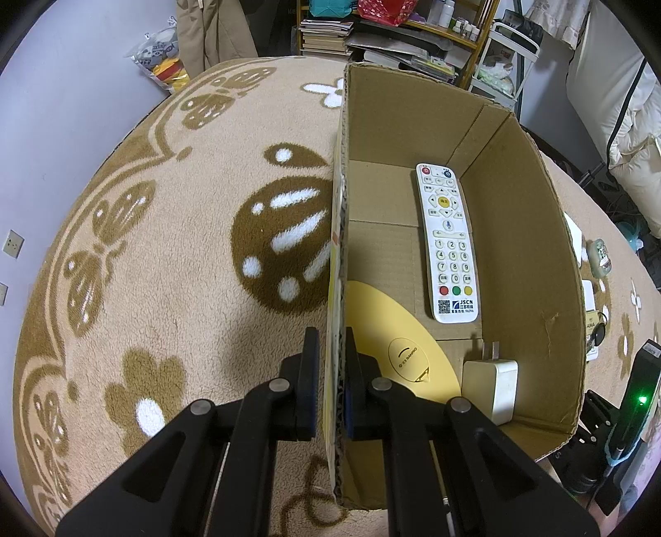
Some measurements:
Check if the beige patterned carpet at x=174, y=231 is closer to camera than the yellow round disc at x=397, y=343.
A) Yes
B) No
B
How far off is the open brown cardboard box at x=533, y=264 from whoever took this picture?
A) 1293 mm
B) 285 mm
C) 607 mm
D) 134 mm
D
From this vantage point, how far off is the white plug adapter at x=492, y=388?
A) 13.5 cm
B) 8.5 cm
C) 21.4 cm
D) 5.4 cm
A
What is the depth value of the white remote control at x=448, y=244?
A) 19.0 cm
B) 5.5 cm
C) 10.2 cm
A
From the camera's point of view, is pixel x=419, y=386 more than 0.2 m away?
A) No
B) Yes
A
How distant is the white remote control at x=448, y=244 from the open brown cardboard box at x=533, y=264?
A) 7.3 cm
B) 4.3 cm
A
